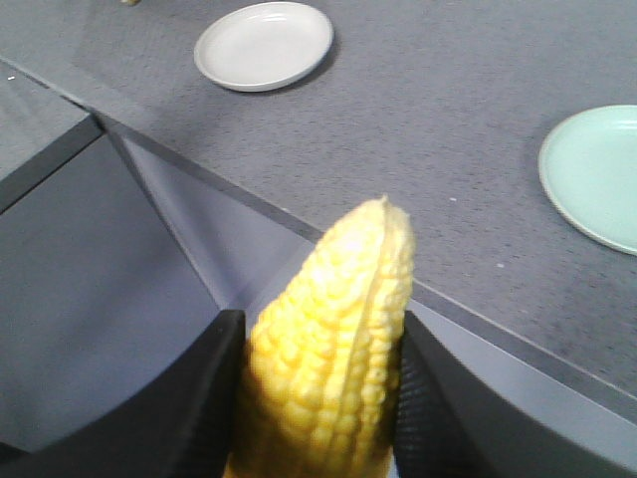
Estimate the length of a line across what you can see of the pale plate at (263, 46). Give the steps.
True span ≈ 20.0 cm
Opposite edges: (196, 63), (332, 29)
Span in pixels = sqrt((332 - 196)^2 + (63 - 29)^2) = 140 px
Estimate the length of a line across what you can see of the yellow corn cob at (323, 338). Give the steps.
True span ≈ 3.1 cm
Opposite edges: (253, 330), (396, 348)
Span in pixels = sqrt((396 - 253)^2 + (348 - 330)^2) = 144 px
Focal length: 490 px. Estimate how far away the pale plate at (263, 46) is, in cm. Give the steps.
Depth = focal length * true span / span in pixels = 490 * 20.0 / 140 = 70.0 cm
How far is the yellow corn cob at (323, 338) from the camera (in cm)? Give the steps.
Depth = focal length * true span / span in pixels = 490 * 3.1 / 144 = 10.5 cm
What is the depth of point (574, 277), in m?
0.46
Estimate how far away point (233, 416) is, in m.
0.10
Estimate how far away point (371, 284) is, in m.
0.10
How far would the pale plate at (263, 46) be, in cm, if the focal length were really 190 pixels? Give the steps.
Depth = focal length * true span / span in pixels = 190 * 20.0 / 140 = 27.1 cm
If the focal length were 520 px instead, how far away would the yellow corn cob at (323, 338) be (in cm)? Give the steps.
Depth = focal length * true span / span in pixels = 520 * 3.1 / 144 = 11.2 cm
